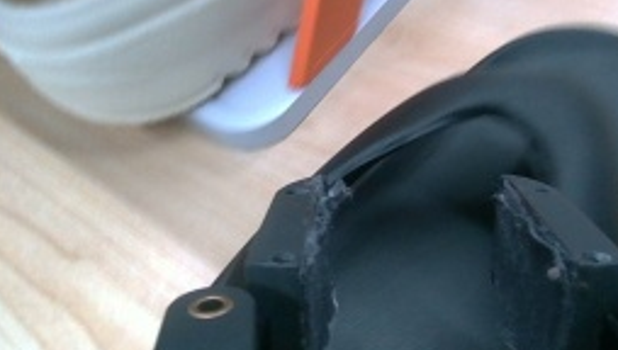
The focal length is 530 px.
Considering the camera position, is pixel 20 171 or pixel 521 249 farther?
pixel 20 171

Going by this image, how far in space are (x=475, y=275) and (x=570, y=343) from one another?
88 millimetres

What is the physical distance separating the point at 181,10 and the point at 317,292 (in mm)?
139

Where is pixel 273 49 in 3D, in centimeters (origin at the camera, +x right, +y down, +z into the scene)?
(-1.4, -5.3, 23.1)

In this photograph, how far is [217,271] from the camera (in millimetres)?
191

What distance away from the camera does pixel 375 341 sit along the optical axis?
155 millimetres

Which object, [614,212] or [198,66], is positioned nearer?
[614,212]

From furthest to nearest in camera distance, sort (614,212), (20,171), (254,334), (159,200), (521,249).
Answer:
(20,171), (159,200), (614,212), (521,249), (254,334)

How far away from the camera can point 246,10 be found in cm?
20.6

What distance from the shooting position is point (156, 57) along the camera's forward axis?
195mm

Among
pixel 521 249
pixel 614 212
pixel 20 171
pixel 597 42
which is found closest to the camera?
pixel 521 249

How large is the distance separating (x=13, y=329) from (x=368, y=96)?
15.8 centimetres

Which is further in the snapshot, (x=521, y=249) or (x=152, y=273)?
(x=152, y=273)

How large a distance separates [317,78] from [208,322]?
0.528 feet

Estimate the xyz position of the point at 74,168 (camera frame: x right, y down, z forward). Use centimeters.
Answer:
(-9.8, -0.2, 23.5)

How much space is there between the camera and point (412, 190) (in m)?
0.172

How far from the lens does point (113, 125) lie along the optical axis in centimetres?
24.4

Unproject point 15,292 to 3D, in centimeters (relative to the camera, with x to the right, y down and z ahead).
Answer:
(-10.7, 4.4, 20.6)

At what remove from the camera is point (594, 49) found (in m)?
0.186

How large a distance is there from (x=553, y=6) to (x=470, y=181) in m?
0.114

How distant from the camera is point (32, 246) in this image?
216 mm

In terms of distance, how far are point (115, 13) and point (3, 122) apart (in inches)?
4.44

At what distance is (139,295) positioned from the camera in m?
0.193
